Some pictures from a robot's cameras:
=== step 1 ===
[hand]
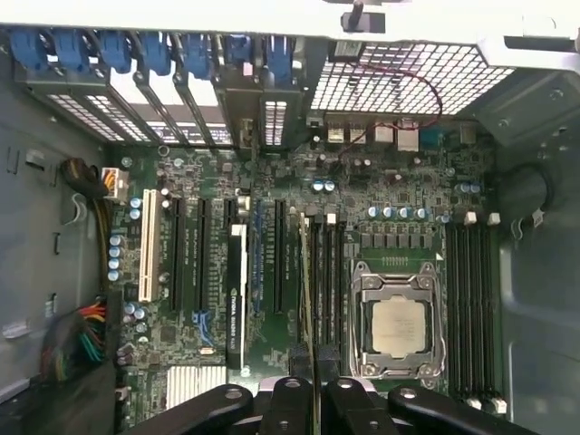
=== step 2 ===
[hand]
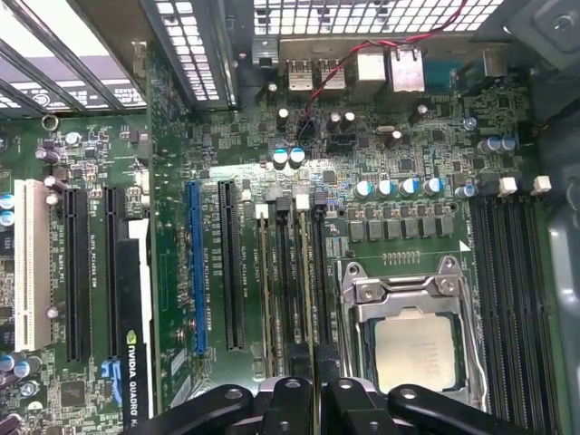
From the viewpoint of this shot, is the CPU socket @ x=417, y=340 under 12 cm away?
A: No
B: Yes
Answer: A
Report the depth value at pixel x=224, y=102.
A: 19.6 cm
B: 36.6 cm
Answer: A
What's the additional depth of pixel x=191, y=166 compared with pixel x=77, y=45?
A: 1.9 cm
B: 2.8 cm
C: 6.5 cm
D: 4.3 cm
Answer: C
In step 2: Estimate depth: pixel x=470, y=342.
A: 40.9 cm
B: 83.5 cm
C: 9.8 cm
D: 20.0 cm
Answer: D
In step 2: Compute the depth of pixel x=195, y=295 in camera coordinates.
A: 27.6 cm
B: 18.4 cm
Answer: B
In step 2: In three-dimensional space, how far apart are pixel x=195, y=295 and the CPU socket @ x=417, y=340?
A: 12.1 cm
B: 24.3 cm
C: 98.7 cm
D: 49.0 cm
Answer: A
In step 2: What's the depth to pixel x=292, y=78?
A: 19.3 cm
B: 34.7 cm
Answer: A
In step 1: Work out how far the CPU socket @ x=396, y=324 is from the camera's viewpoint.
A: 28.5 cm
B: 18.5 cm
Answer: A
